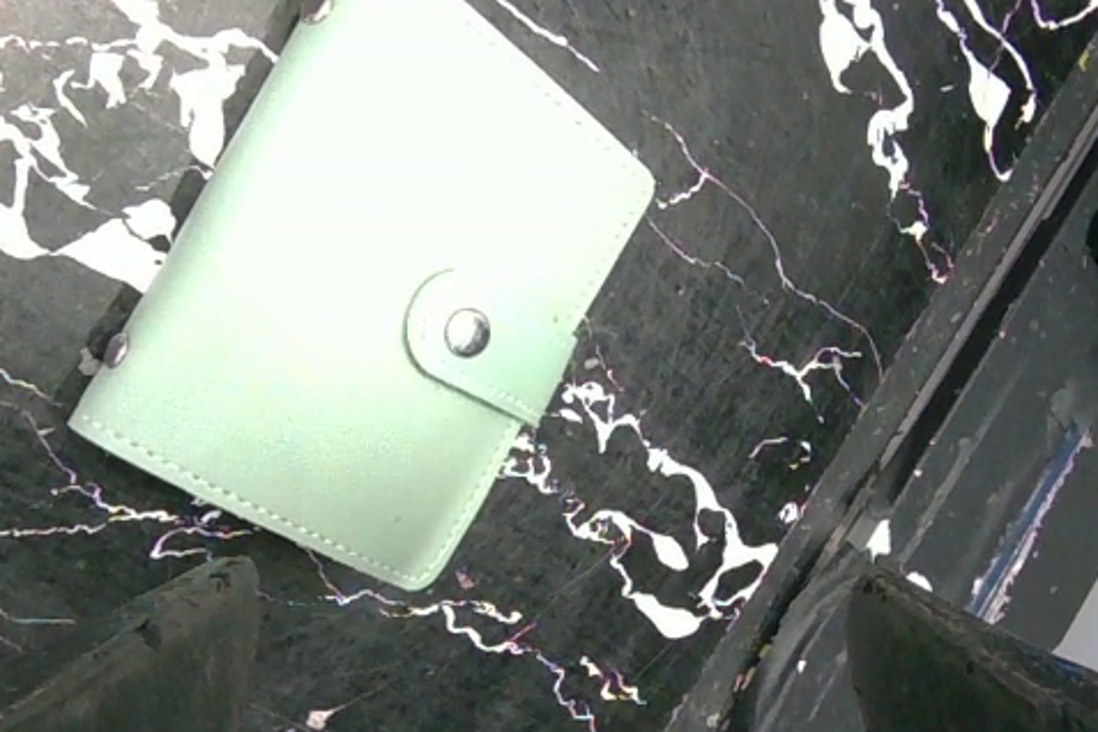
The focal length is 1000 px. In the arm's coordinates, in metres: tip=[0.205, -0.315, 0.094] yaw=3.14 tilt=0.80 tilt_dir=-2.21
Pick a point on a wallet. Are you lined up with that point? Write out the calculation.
Wallet: pixel (334, 362)
Where the gripper would land if it went straight down: (393, 485)
Error right in the image ≈ -0.010 m
Error up in the image ≈ 0.026 m
Image right, in the arm's axes = (cos(yaw), sin(yaw)) = (cos(3.14), sin(3.14)) = (-1.000, 0.002)
Image up, in the arm's axes = (-sin(yaw), cos(yaw)) = (-0.002, -1.000)
Move = error right * image right + error up * image up = -0.010 * (-1.000, 0.002) + 0.026 * (-0.002, -1.000) = (0.010, -0.026) m
Goal = tip + move = (0.205, -0.315) + (0.010, -0.026) = (0.215, -0.341) m
Distance to move = sqrt(0.010^2 + (-0.026)^2) = 0.028 m
Lined up (within 0.02 m)? 0.028 >= 0.02, so no
